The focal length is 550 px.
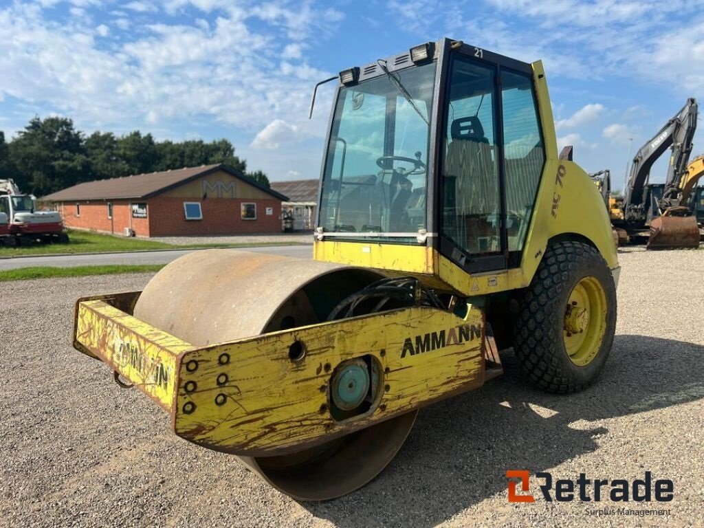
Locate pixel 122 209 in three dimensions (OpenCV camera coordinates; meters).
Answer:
(-12.49, -2.97, 29.86)

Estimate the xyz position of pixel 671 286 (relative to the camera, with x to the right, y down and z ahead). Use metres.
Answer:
(5.92, 0.41, 10.20)

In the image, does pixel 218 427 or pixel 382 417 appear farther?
pixel 382 417

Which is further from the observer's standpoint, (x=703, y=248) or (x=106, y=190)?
(x=106, y=190)

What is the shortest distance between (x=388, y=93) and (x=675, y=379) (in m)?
3.50

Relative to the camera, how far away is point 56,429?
3797 millimetres

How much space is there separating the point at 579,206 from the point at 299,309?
2.71m

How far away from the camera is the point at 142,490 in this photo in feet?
9.93

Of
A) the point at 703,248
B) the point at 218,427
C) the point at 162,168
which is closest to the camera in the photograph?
the point at 218,427

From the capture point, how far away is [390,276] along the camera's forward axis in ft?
12.3

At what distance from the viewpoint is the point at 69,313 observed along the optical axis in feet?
25.4

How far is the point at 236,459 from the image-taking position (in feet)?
11.1

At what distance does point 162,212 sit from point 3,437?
25569 mm

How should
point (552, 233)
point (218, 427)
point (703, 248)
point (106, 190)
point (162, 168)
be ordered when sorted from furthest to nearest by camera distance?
1. point (162, 168)
2. point (106, 190)
3. point (703, 248)
4. point (552, 233)
5. point (218, 427)

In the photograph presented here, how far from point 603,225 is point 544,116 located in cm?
129

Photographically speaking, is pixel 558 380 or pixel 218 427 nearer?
pixel 218 427

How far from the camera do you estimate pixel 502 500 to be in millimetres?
2934

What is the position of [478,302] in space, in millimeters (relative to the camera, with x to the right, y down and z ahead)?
(892, 270, 3891)

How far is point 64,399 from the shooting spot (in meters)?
4.35

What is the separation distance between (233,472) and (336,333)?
1.18m

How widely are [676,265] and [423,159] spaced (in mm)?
12624

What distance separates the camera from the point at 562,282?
4.12 meters

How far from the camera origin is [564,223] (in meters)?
4.47
